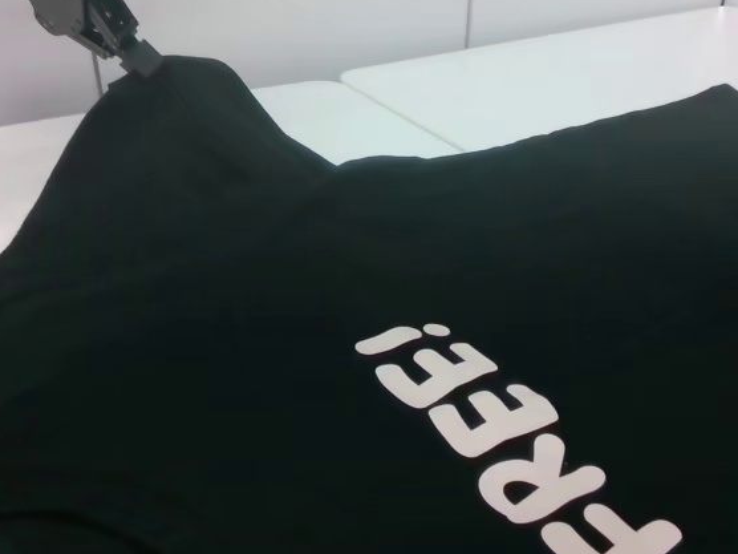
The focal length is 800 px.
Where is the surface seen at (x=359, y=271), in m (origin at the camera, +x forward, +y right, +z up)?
(0.467, -0.006, 0.003)

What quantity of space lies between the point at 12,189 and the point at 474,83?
438 mm

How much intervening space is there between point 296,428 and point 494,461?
86mm

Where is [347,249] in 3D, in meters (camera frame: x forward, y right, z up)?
(0.491, -0.013, 0.017)

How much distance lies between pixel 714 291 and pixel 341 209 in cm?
23.6

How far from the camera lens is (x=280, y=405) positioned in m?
0.363

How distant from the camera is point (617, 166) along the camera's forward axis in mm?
605

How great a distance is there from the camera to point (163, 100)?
21.46 inches

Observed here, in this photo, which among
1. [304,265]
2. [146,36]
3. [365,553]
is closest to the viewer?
[365,553]

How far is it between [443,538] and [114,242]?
0.936 ft

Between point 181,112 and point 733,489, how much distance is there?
15.82 inches

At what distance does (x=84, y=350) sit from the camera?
399mm

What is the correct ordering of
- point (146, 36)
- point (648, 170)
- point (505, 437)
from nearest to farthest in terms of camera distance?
point (505, 437)
point (648, 170)
point (146, 36)

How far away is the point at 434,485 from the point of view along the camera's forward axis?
0.318 metres

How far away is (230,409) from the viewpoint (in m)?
0.361

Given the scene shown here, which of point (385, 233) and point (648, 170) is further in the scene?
point (648, 170)

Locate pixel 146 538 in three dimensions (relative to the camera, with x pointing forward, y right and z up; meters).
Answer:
(0.295, -0.080, -0.094)

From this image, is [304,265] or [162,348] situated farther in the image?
[304,265]

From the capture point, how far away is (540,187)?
57.3 centimetres

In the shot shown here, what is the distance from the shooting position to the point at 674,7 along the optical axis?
1.023 meters

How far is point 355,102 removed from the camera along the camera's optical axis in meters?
0.748

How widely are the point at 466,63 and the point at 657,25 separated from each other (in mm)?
285

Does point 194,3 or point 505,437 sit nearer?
point 505,437
